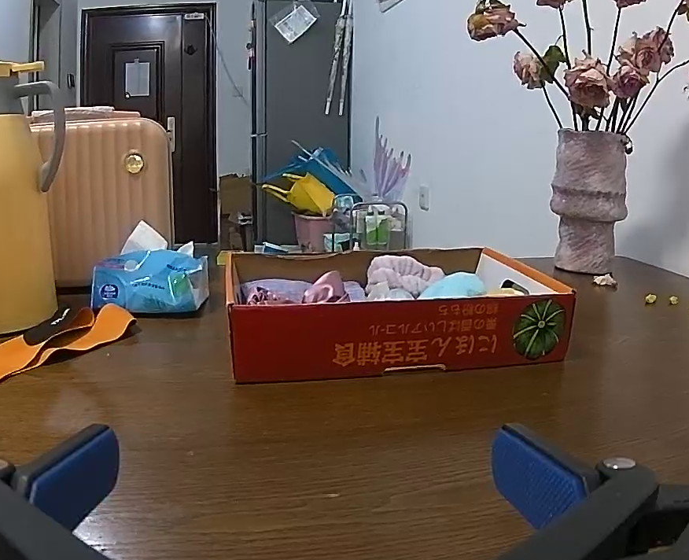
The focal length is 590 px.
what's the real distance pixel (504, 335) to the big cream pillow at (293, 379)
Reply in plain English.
I don't see a big cream pillow.
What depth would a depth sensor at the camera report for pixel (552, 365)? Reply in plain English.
Estimated at 54.7 cm.
